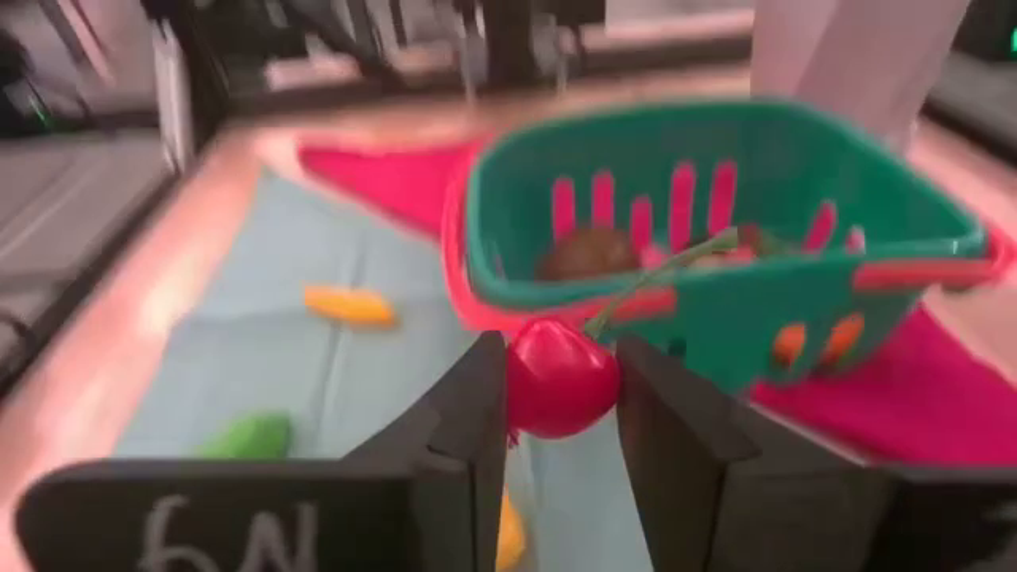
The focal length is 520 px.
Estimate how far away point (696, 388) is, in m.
0.08
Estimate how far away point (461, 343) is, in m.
0.31
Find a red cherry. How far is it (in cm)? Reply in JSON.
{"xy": [555, 383], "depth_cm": 9.3}
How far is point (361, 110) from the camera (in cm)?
61.8
